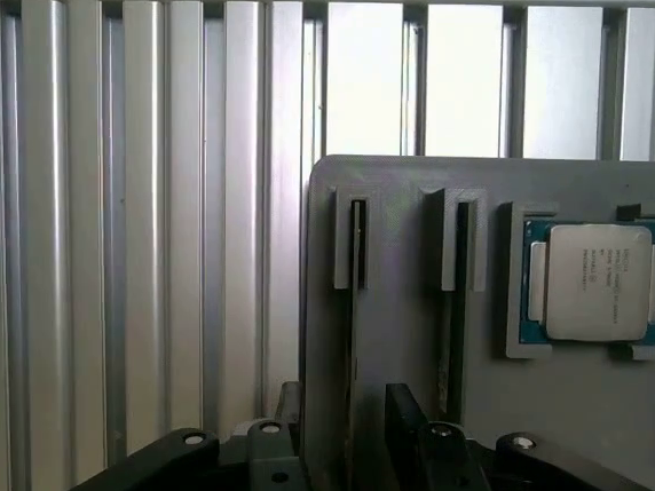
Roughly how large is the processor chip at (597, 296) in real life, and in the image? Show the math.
Physical size ~ 4.2 cm
Edges: (595, 340), (601, 224)
Size in pixels = sqrt((601 - 595)**2 + (340 - 224)**2) = 116 px
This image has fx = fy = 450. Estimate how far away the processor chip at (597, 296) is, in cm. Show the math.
Depth = focal length * physical size / size in pixels = 450 * 4.2 / 116 = 16.3 cm
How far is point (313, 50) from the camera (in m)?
0.181
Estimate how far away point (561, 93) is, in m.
0.179
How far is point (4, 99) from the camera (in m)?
0.180
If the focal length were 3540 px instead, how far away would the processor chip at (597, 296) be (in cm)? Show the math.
Depth = focal length * physical size / size in pixels = 3540 * 4.2 / 116 = 128.2 cm
